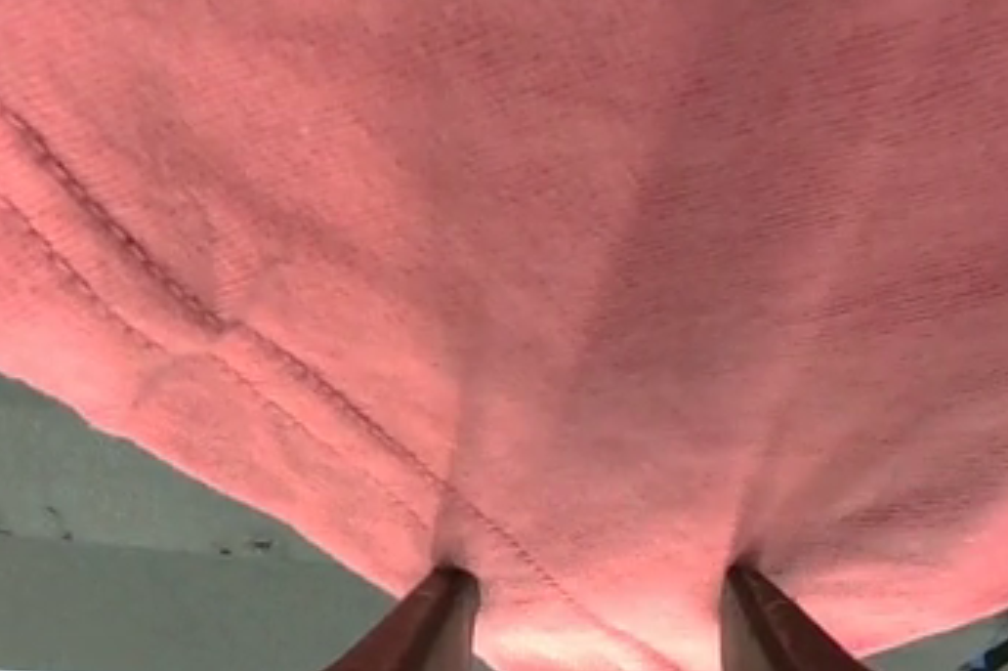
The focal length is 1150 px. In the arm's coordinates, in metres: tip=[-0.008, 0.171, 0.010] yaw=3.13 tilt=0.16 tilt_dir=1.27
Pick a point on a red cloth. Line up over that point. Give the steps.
Red cloth: pixel (924, 174)
Where the gripper would land: (593, 595)
Gap right in the picture ≈ 0.027 m
Gap up in the picture ≈ 0.072 m
Picture right, in the arm's axes = (cos(yaw), sin(yaw)) = (cos(3.13), sin(3.13)) = (-1.000, 0.012)
Picture up, in the arm's axes = (-sin(yaw), cos(yaw)) = (-0.012, -1.000)
Move = gap right × picture right + gap up × picture up = 0.027 × (-1.000, 0.012) + 0.072 × (-0.012, -1.000) = (-0.028, -0.072) m
Goal = tip + move = (-0.008, 0.171) + (-0.028, -0.072) = (-0.036, 0.099) m
Length of the move = √((-0.028)² + (-0.072)²) = 0.077 m
Already lined up (within 0.02 m)? 0.077 ≥ 0.02, so no
